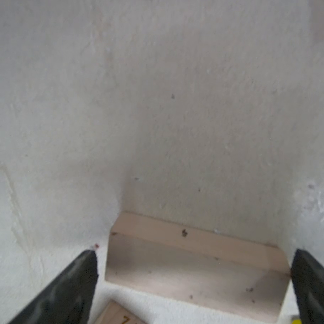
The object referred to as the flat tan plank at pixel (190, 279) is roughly 7.4 cm long.
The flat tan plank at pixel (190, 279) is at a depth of 9.9 cm.
